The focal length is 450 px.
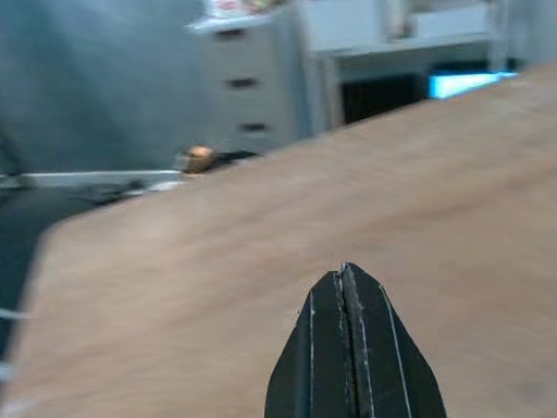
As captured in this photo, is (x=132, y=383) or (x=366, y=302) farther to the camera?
(x=132, y=383)

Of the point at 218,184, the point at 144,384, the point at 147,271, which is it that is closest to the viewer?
the point at 144,384

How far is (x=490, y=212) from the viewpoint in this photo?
32.2 cm

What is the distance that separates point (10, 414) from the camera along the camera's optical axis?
0.259 meters

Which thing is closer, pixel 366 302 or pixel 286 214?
pixel 366 302

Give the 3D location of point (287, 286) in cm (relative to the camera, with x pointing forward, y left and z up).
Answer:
(30.1, -0.7, -5.3)

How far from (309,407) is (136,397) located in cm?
21.2

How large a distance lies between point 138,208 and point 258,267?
196mm

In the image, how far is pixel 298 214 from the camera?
15.09 inches

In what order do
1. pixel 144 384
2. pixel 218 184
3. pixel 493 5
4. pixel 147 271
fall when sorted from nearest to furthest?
pixel 144 384 < pixel 147 271 < pixel 218 184 < pixel 493 5

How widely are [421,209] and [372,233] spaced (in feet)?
0.157

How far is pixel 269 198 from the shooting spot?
1.379 feet

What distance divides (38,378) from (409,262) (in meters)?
0.247

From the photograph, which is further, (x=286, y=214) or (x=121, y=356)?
(x=286, y=214)

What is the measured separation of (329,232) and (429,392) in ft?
0.913

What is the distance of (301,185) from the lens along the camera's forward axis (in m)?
0.430

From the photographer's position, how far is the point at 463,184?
14.40 inches

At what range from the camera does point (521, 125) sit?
17.25 inches

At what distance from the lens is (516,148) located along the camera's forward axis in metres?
0.399

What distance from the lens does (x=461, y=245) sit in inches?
11.62

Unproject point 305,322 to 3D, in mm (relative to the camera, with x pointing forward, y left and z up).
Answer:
(86, -5, -22)

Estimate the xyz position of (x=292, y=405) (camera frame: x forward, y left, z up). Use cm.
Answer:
(7.0, -0.2, -3.1)

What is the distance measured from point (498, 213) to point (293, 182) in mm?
193
